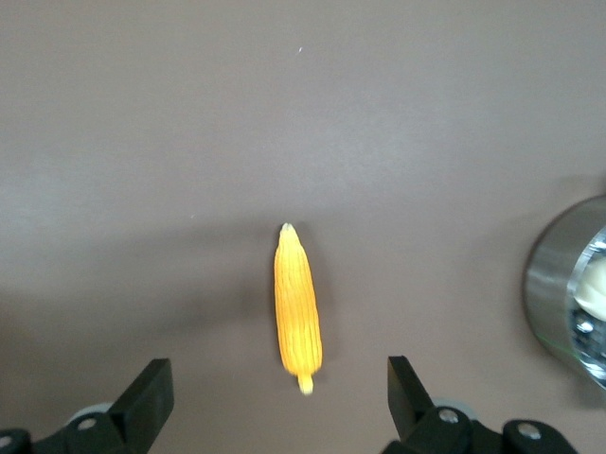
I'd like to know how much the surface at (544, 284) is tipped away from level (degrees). 82
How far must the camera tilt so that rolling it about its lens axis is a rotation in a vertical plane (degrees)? 83
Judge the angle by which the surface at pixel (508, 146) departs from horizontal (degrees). 0
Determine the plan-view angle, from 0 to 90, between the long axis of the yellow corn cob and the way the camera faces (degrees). 4
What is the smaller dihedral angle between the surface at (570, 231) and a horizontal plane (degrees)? 81
